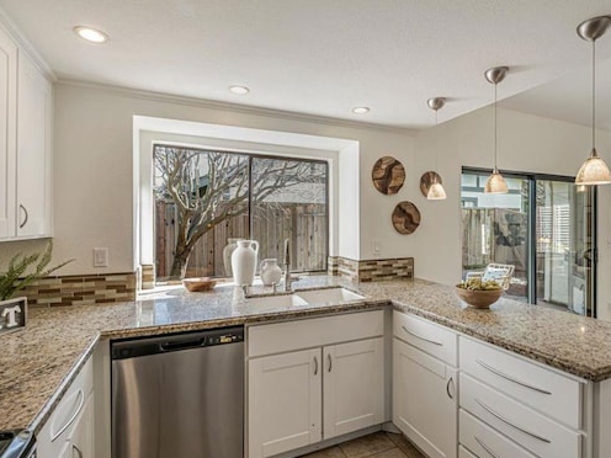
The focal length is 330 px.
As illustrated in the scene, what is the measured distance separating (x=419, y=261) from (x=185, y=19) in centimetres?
258

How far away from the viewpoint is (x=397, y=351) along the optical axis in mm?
2176

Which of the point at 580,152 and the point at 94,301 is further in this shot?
the point at 580,152

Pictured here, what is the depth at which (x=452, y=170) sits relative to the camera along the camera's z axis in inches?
126

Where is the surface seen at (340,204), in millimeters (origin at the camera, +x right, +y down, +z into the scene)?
(362, -239, 3257)

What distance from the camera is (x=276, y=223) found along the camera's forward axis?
320cm

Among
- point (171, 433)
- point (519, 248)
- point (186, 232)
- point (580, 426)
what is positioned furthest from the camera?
point (519, 248)

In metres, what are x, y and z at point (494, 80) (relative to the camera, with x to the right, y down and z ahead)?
(1.12, -0.88, 1.84)

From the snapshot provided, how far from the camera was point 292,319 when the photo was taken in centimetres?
200

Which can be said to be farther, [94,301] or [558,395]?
[94,301]

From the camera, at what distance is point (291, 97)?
2.32 m

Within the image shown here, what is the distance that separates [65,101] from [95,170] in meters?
0.44

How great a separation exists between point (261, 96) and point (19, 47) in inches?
47.6

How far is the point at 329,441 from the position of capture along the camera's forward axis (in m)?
2.16

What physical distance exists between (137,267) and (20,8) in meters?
1.57

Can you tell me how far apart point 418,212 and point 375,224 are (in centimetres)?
47

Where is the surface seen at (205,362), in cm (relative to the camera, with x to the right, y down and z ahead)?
(-52, 71, 185)

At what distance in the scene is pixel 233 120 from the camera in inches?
101

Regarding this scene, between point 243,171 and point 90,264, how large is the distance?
1.37 m

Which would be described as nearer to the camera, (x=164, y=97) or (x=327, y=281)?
(x=164, y=97)

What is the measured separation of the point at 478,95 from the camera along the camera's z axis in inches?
84.0

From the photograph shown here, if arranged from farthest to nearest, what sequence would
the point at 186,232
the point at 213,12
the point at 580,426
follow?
the point at 186,232
the point at 213,12
the point at 580,426

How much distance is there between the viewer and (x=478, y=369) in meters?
1.55
